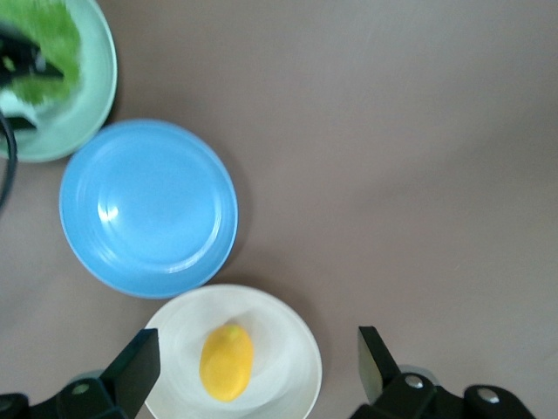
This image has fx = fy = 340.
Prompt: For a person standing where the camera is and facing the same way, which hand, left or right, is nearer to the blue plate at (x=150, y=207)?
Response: Left

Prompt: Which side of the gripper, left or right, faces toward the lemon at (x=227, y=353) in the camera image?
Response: Left

